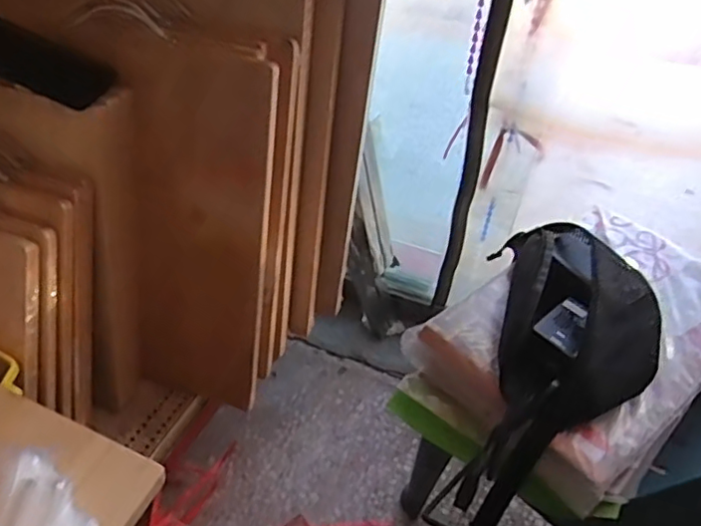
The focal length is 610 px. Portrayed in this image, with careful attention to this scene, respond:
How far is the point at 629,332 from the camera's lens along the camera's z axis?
0.623m

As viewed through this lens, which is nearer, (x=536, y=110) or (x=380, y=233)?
(x=536, y=110)

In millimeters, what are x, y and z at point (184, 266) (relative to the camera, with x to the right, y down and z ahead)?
(-211, 5, 771)

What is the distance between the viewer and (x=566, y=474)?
575 millimetres

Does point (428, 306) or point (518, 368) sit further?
point (428, 306)

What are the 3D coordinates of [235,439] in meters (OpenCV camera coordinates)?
(-0.195, 0.299, 1.018)

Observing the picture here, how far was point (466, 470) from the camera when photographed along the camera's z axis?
22.50 inches

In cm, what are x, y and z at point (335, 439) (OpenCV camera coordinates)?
(-2.6, 29.8, 101.8)

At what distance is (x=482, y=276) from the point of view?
1.020m

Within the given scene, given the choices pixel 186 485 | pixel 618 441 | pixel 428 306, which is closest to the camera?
pixel 618 441

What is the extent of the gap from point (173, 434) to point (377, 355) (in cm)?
43.7

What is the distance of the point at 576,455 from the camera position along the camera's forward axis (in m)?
0.580

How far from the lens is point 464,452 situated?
65.1cm

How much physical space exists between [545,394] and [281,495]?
20.23 inches

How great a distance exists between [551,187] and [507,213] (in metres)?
0.080

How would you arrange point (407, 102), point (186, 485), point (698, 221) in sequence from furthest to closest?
1. point (407, 102)
2. point (698, 221)
3. point (186, 485)

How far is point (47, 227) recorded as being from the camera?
0.645 meters

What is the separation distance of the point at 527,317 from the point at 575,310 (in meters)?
0.060

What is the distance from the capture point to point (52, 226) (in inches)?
25.39

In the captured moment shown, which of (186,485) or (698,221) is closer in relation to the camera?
(186,485)

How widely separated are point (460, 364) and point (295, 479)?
17.15 inches

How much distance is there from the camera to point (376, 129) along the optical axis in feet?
5.034
